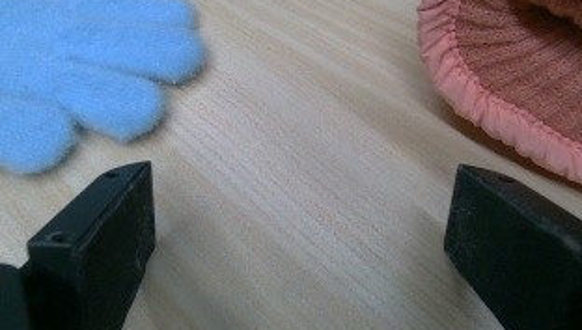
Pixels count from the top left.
From the viewpoint of this photo, the point at <176, 122> is 120 mm away.
From the viewpoint of this photo, the point at <185, 314> is 95 mm away.
From the viewpoint of this photo, the point at <519, 258> is 71 mm away.
From the viewpoint of this photo, the point at <428, 109> is 128 mm away.
